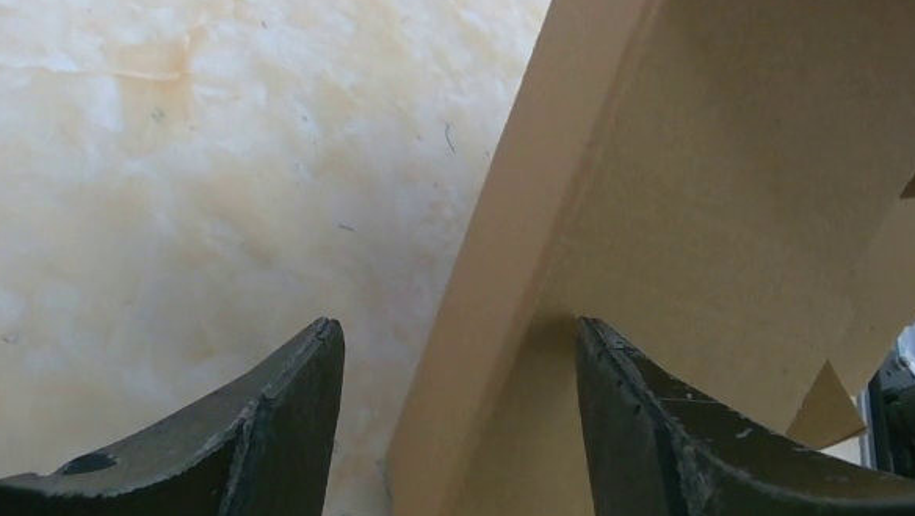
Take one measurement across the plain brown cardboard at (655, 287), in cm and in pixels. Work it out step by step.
True size ≈ 9.7 cm
Edges: (473, 219), (830, 352)
Size in pixels = √((830 − 473)² + (352 − 219)²) = 381 px
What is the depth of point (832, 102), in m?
0.147
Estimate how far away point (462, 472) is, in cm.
16.7
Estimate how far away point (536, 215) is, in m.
0.156
